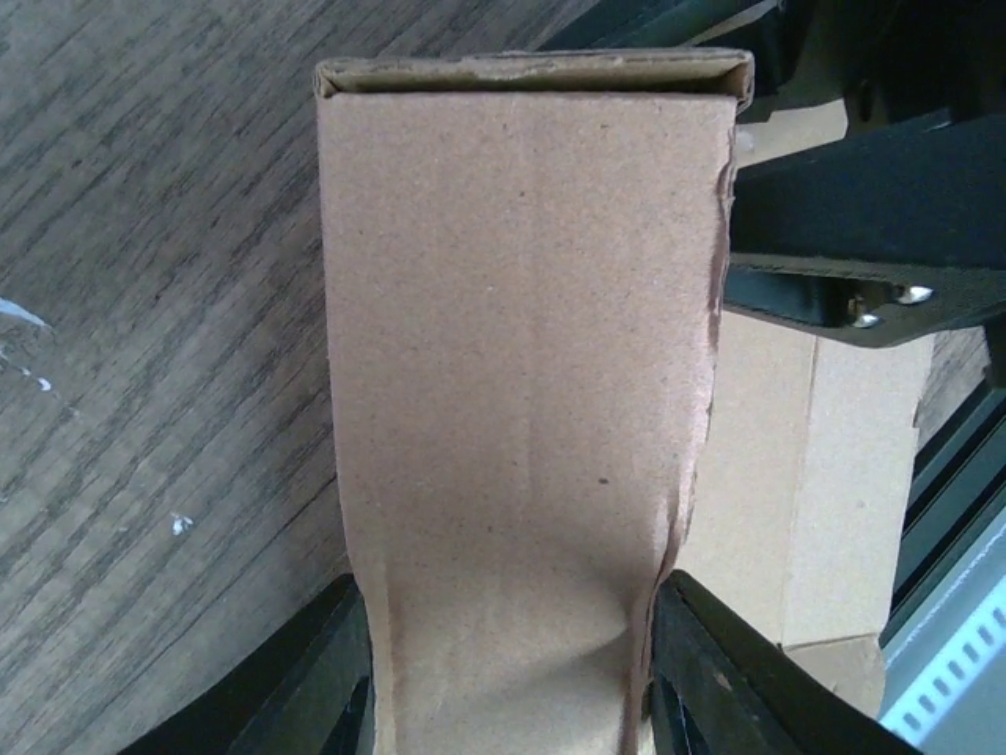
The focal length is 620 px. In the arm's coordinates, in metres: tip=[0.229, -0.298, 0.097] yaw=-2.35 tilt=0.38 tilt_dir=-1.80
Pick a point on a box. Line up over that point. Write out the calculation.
Box: at (525, 208)
Spot straight below the gripper: (513, 607)
Gap right in the picture ≈ -0.001 m
Gap up in the picture ≈ 0.059 m
Picture right, in the arm's axes = (cos(yaw), sin(yaw)) = (cos(-2.35), sin(-2.35)) = (-0.703, -0.711)
Picture up, in the arm's axes = (-sin(yaw), cos(yaw)) = (0.711, -0.703)
Move = gap right × picture right + gap up × picture up = -0.001 × (-0.703, -0.711) + 0.059 × (0.711, -0.703) = (0.043, -0.041) m
Goal = tip + move = (0.229, -0.298) + (0.043, -0.041) = (0.272, -0.339) m
Distance to move = √(0.043² + (-0.041)²) = 0.059 m
Lined up before moving (within 0.02 m)? 0.059 ≥ 0.02, so no
